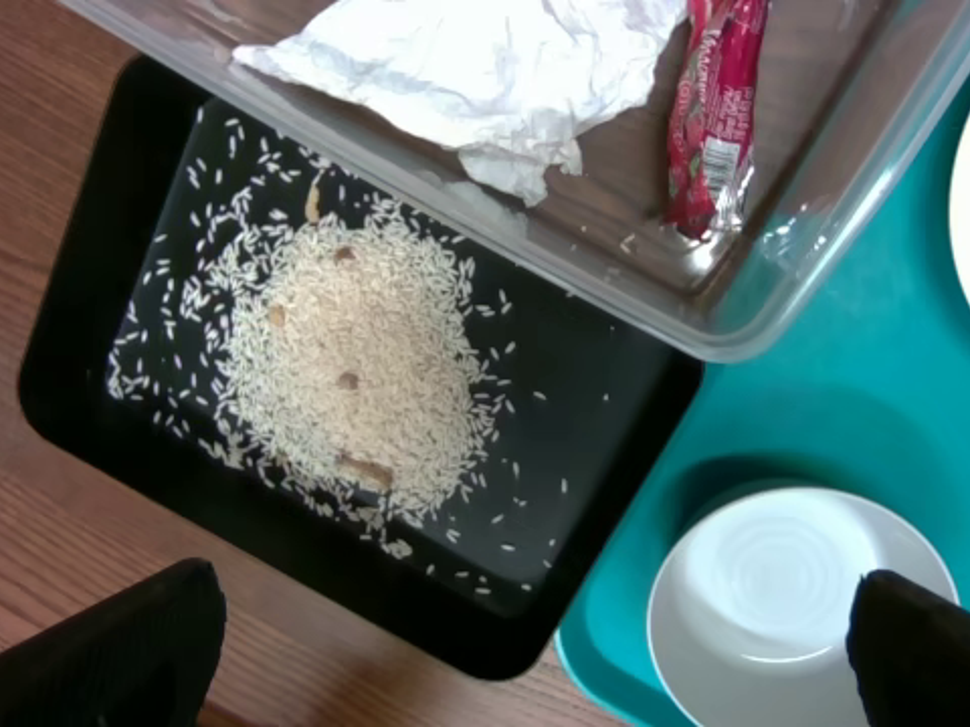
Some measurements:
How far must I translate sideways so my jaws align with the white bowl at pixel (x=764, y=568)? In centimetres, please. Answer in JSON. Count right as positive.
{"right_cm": 10.3}
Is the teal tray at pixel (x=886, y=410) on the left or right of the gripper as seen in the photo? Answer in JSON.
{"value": "right"}
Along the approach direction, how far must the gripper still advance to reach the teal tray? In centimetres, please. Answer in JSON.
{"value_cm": 18.0}
